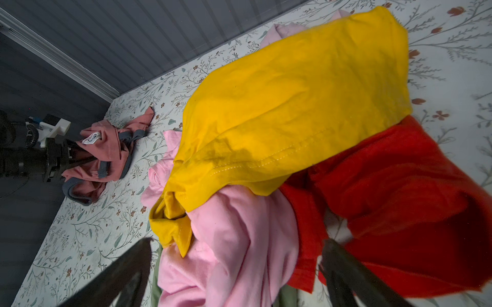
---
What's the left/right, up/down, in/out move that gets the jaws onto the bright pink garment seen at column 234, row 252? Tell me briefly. Travel 0.1cm to the left, 3.7cm down and 2.2cm forward.
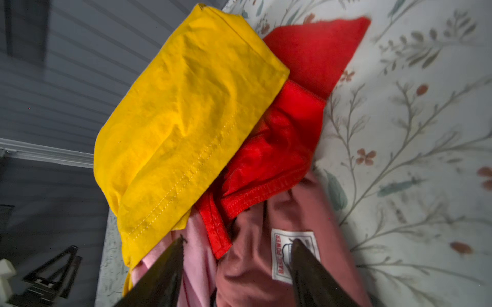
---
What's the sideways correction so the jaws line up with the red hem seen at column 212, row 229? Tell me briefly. 1.9cm to the left.
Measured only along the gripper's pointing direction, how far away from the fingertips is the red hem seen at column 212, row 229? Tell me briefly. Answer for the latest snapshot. The red hem seen at column 212, row 229 is 4.2cm ahead.
